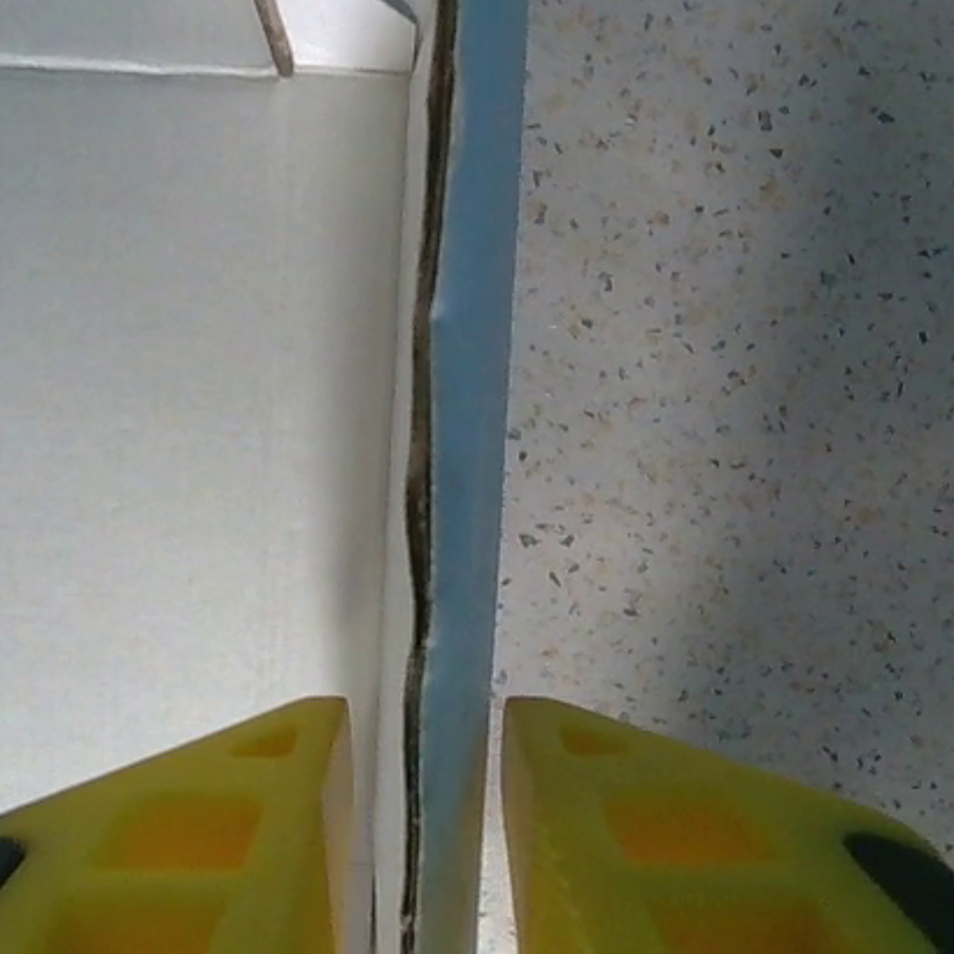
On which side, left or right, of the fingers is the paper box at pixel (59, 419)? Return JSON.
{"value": "left"}

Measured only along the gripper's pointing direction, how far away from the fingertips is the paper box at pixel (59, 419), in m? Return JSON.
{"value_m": 0.127}

